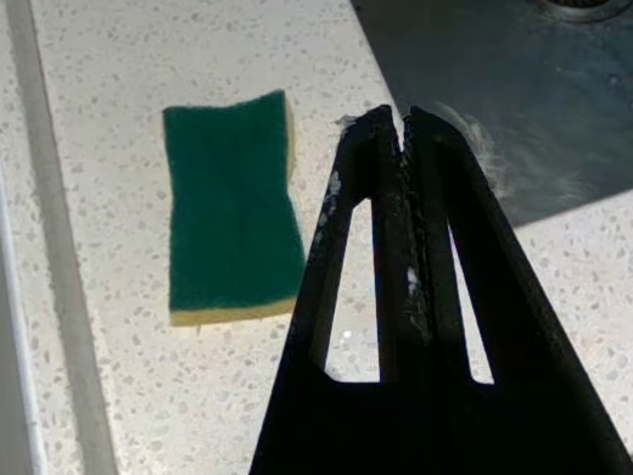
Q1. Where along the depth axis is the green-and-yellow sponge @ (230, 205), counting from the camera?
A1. Maybe 0.339 metres.

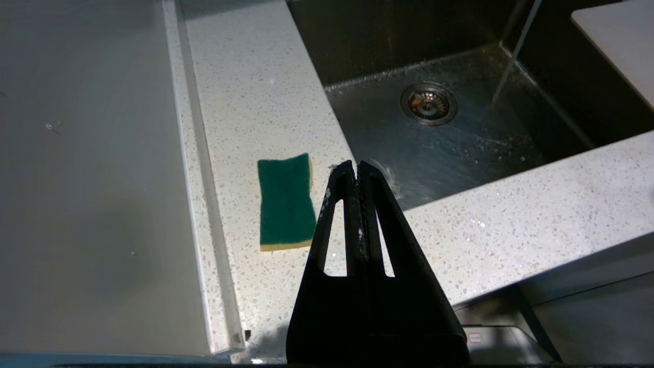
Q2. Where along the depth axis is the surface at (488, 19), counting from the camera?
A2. Maybe 0.701 metres.

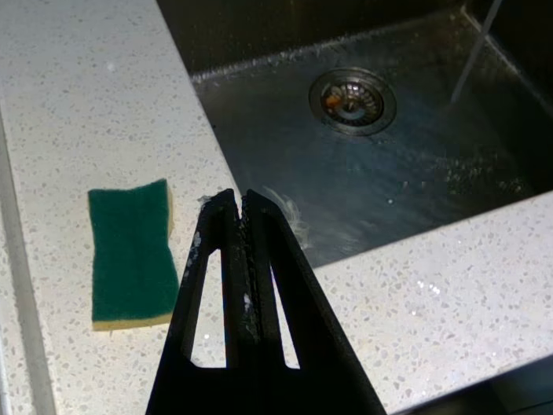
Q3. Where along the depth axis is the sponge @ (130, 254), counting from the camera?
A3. Maybe 0.326 metres.

